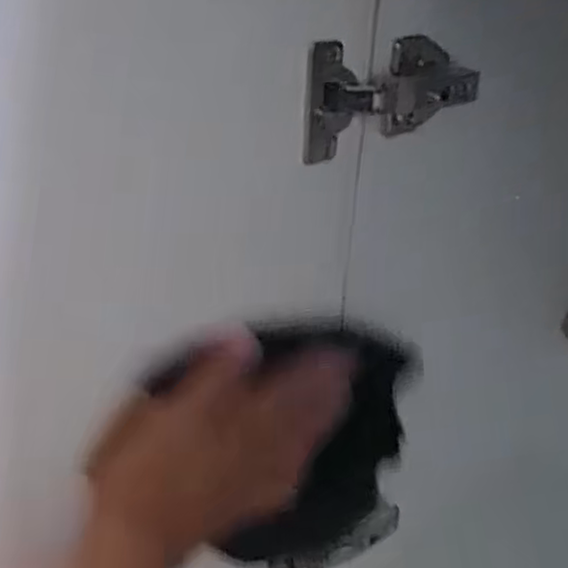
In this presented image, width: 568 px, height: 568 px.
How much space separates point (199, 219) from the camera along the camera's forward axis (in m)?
0.65

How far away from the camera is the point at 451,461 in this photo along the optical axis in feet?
2.07

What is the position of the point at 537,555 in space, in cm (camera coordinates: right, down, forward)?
(22.2, 23.8, 62.4)

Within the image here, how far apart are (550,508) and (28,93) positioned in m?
0.56

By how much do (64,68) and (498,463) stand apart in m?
0.49

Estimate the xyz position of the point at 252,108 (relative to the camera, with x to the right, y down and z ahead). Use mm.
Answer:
(-25, -141, 546)

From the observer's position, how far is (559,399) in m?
0.63

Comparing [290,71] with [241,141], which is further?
[241,141]

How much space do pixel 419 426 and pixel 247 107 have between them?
0.32 meters

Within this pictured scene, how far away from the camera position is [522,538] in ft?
2.06

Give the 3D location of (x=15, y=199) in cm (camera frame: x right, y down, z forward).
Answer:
(-24.5, -7.7, 61.4)

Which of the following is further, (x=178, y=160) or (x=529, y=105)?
(x=178, y=160)

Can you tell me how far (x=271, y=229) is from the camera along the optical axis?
662 mm

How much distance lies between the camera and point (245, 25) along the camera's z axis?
45.3 centimetres

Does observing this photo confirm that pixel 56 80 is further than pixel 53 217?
No

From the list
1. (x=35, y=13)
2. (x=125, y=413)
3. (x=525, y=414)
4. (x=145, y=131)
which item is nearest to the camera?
(x=125, y=413)

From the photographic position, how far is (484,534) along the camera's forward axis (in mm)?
628

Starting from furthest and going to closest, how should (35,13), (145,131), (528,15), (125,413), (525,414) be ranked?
(525,414)
(145,131)
(35,13)
(528,15)
(125,413)

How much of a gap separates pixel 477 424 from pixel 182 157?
355mm

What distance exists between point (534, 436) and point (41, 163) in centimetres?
49.9

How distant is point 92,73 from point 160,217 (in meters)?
0.18

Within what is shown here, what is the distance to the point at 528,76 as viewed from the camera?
0.43 meters

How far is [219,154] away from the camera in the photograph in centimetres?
59.2
